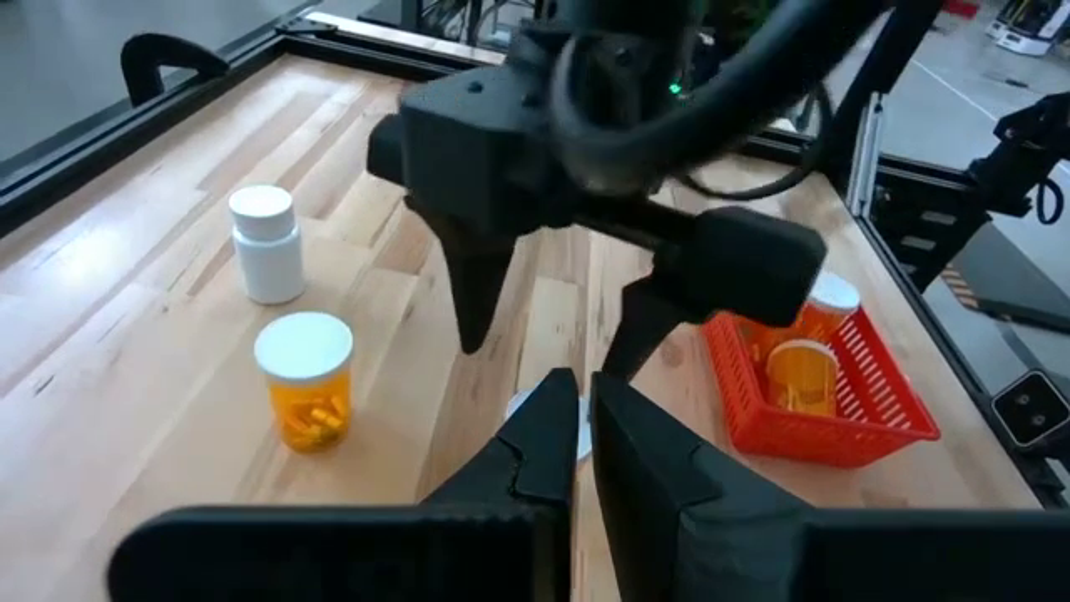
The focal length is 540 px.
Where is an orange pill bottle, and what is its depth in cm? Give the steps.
Location: (303, 348)
Edges: (269, 394), (348, 368)
Size in the image = sqrt((348 - 269)^2 + (394 - 368)^2) = 83 px
Actual size: about 3.9 cm
Depth = focal length * actual size / size in the image = 540 * 3.9 / 83 = 25.4 cm
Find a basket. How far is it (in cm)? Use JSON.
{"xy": [845, 442], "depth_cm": 32.4}
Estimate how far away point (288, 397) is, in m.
0.259
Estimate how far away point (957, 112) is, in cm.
368.7
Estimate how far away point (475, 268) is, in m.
0.247
